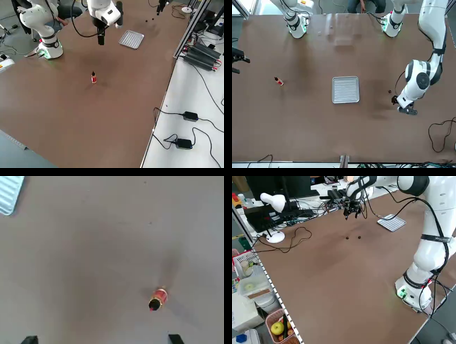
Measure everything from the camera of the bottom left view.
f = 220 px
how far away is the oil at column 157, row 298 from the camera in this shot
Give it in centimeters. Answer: 48 cm
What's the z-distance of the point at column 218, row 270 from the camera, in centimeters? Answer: 50 cm
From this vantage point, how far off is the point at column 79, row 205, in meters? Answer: 0.62 m
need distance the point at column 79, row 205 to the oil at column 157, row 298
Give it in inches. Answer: 13 in
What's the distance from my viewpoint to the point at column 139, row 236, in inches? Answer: 22 in
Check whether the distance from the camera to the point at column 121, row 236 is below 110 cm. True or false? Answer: True
